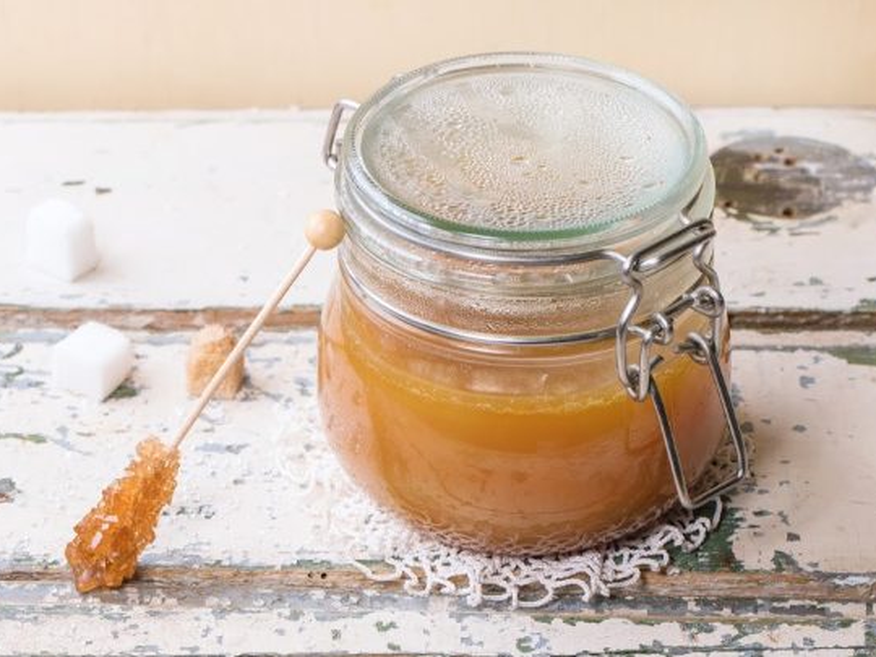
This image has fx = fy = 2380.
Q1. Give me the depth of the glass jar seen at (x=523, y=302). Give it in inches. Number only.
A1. 24

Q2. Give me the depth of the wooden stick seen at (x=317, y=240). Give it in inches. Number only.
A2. 25

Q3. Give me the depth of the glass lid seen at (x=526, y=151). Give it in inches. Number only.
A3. 25

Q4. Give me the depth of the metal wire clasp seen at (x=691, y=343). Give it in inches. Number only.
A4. 24

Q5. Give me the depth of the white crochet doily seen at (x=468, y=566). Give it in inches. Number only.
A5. 25

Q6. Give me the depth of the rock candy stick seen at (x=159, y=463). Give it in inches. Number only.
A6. 25

